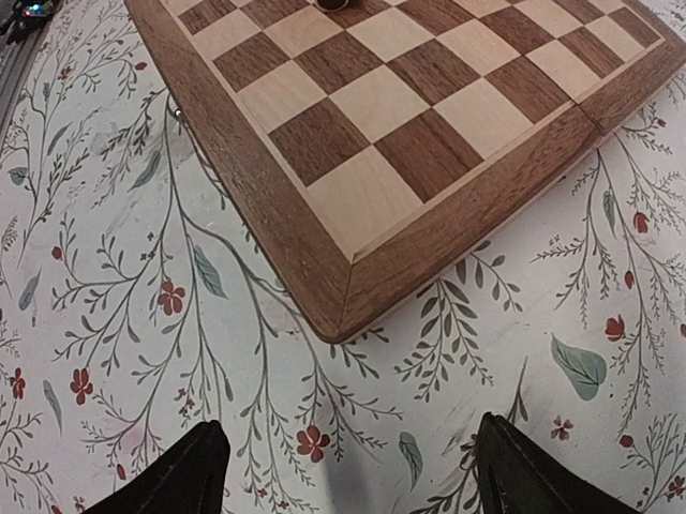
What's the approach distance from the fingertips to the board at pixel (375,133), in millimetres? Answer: about 79 mm
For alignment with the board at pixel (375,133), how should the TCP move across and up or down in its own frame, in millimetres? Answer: right by 11 mm, up by 72 mm
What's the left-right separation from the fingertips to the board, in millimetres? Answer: right by 11 mm
